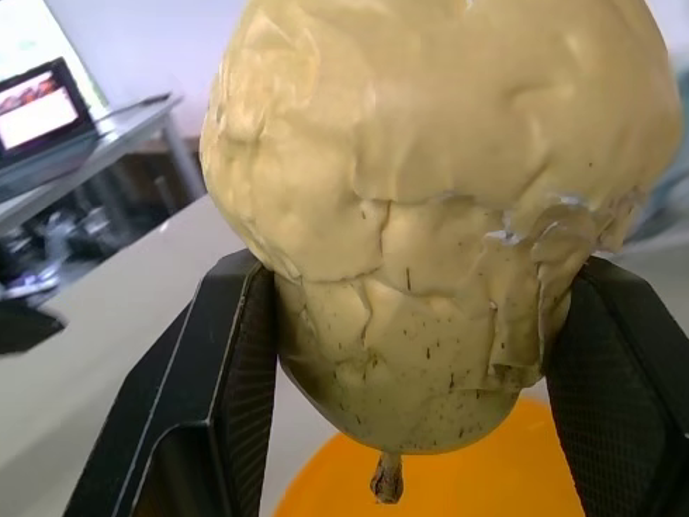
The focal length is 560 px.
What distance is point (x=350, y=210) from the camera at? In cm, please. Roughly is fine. 7 centimeters
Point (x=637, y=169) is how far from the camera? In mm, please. 69 millimeters
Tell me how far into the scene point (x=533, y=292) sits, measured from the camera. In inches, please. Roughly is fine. 3 inches
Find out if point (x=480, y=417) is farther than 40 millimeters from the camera yep
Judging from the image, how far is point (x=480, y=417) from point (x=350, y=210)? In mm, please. 40 millimeters
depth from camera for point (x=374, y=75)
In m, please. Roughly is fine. 0.06 meters
